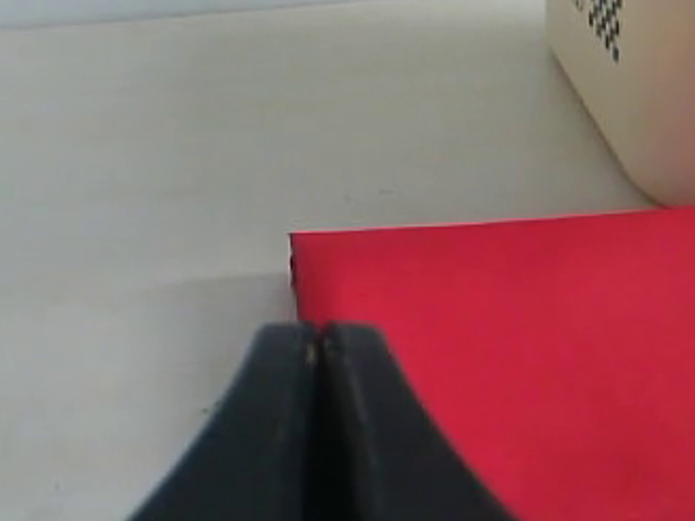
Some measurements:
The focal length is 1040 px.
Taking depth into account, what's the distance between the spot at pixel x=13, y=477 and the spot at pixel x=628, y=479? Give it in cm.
The actual distance between the spot at pixel x=13, y=477 and the spot at pixel x=628, y=479 is close to 20.4 cm.
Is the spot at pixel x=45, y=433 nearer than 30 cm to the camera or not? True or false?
False.
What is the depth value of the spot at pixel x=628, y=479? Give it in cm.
The depth of the spot at pixel x=628, y=479 is 35.2 cm.
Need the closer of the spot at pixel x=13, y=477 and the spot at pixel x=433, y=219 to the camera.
Between the spot at pixel x=13, y=477 and the spot at pixel x=433, y=219, the one more in the foreground is the spot at pixel x=13, y=477.
